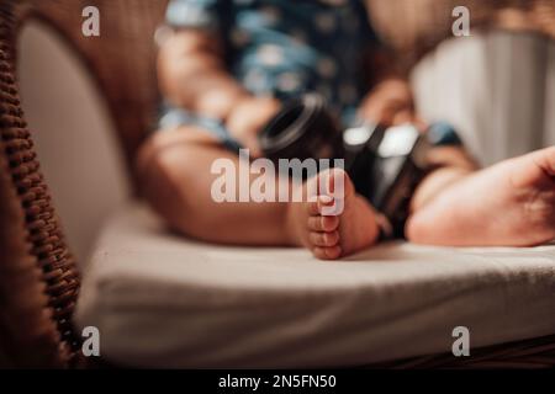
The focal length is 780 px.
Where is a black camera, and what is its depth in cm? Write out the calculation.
Position in the image: (360, 152)
Endpoints: (274, 117), (417, 184)
Size in pixels = √((417 - 274)² + (184 - 117)²) = 158 px
True size ≈ 13.0 cm
Distance from the camera = focal length · true size / size in pixels = 780 · 13.0 / 158 = 64.2 cm
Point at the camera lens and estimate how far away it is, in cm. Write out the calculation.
Position in the image: (302, 132)
Endpoints: (259, 139), (337, 126)
Size in pixels = √((337 - 259)² + (139 - 126)²) = 79 px
True size ≈ 6.3 cm
Distance from the camera = focal length · true size / size in pixels = 780 · 6.3 / 79 = 62.2 cm
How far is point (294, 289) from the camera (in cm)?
48.3
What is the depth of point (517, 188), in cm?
54.2
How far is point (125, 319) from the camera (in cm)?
47.4
